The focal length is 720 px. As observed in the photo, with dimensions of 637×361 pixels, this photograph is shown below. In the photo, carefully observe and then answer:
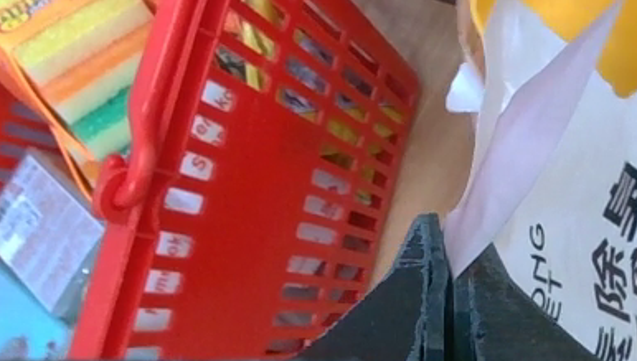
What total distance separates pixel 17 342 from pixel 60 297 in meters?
0.044

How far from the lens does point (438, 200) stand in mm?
465

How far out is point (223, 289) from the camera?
1.132 feet

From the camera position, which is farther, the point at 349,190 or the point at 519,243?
the point at 349,190

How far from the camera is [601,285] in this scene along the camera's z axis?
0.191 meters

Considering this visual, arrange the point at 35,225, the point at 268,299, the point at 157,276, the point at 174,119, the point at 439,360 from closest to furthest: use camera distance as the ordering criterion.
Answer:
1. the point at 439,360
2. the point at 174,119
3. the point at 157,276
4. the point at 268,299
5. the point at 35,225

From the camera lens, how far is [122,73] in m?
0.412

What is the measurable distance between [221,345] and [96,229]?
0.532 feet

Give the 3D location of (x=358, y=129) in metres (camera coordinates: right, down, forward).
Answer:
(0.025, -0.030, 0.420)

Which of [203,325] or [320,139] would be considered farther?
[320,139]

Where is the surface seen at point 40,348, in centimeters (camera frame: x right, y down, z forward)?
(-16.7, 10.3, 48.3)

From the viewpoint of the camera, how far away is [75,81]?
40.2 centimetres

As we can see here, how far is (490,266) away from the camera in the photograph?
0.116m

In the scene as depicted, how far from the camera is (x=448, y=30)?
1.586 feet

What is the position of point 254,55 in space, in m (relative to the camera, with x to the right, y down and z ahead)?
(-0.027, -0.056, 0.325)

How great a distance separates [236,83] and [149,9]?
0.436 ft

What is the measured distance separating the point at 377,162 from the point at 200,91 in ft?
0.601

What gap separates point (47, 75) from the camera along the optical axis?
397 millimetres

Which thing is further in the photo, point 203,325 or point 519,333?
point 203,325

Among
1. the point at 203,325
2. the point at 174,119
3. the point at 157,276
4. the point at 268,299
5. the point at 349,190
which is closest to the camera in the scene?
the point at 174,119

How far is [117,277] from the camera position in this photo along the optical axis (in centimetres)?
27.6

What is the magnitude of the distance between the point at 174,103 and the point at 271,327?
0.152 m

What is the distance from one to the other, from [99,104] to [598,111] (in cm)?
29.4
